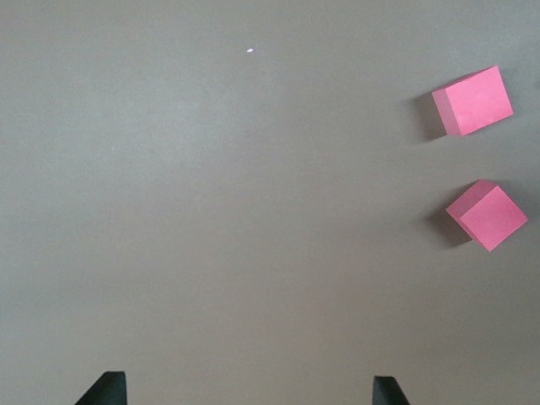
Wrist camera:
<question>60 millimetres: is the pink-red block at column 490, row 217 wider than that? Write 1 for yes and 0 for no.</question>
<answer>1</answer>
